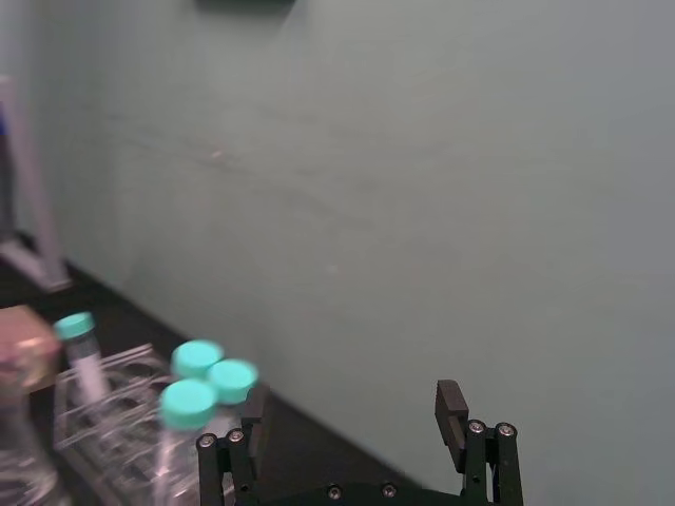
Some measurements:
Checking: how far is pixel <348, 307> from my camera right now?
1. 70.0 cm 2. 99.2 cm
1. 70.0 cm

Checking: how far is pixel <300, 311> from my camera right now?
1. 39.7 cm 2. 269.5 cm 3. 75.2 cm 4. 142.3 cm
3. 75.2 cm

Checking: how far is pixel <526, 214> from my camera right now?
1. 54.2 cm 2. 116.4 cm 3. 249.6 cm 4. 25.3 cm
1. 54.2 cm

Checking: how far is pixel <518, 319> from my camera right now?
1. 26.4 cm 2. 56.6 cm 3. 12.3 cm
2. 56.6 cm

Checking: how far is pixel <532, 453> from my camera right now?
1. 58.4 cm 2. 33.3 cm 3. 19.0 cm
1. 58.4 cm

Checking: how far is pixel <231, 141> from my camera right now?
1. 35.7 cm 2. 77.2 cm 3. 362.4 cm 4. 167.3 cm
2. 77.2 cm

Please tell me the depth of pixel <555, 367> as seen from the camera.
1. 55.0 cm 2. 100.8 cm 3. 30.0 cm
1. 55.0 cm

